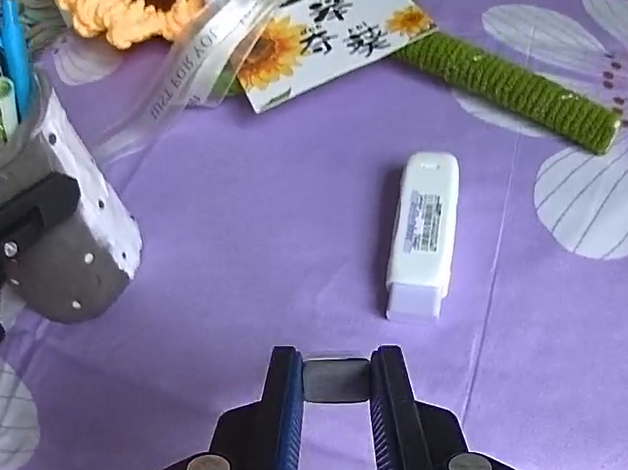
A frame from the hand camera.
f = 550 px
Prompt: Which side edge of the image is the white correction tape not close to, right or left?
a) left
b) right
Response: a) left

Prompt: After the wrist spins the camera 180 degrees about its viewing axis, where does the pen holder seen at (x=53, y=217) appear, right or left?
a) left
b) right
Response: b) right

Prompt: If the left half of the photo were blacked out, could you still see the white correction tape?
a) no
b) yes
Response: b) yes

